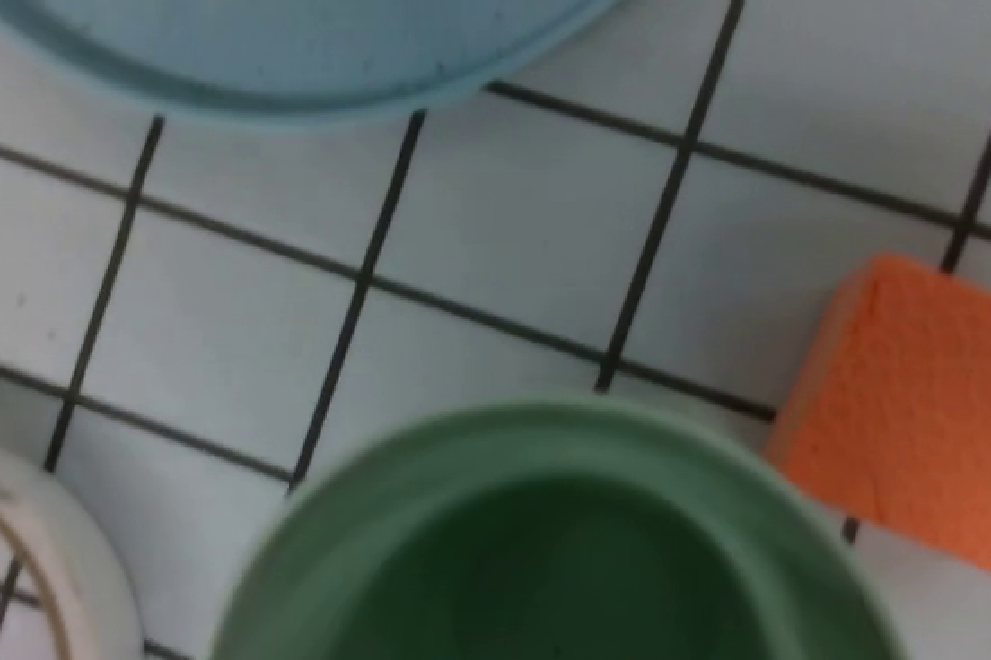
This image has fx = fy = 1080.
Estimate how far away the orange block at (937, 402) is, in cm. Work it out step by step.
True size ≈ 3.9 cm
Opposite edges: (887, 526), (983, 292)
Apparent size = √((983 − 887)² + (526 − 292)²) = 253 px
Distance from the camera = focal length × true size / apparent size = 1080 × 3.9 / 253 = 16.6 cm
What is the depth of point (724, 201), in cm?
20.7
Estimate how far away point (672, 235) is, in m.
0.208
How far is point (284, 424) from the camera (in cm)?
21.9
